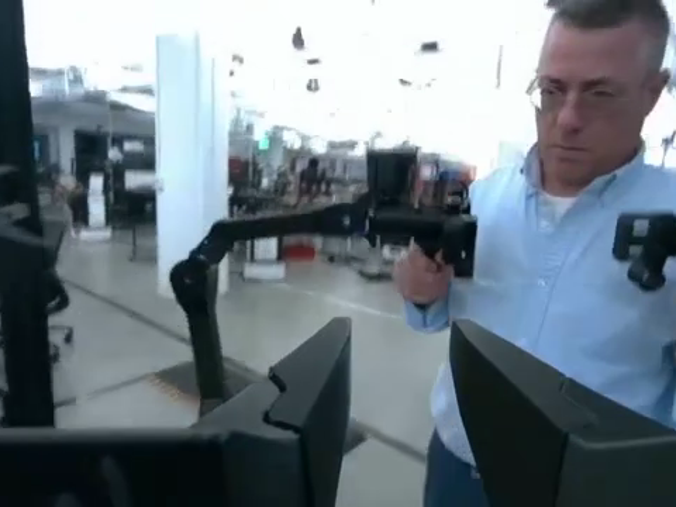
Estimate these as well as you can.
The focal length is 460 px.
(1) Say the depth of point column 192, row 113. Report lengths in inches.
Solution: Approx. 130.8 in
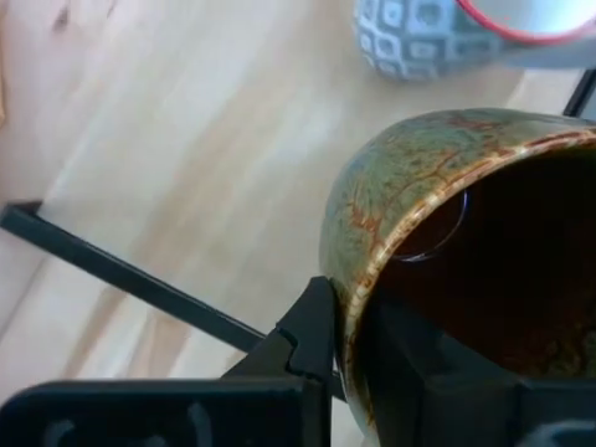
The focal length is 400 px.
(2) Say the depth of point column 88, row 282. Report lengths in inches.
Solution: Approx. 14.5 in
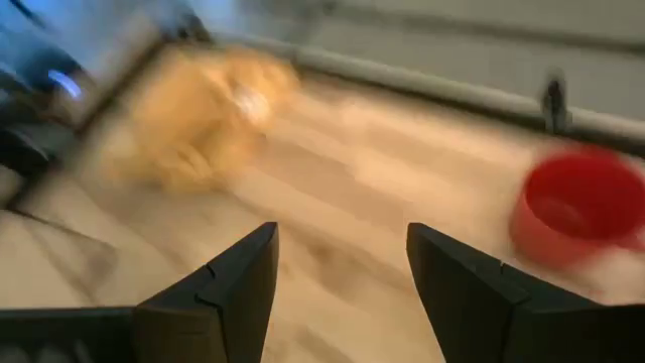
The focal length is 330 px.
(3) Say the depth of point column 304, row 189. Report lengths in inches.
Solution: Approx. 16.5 in
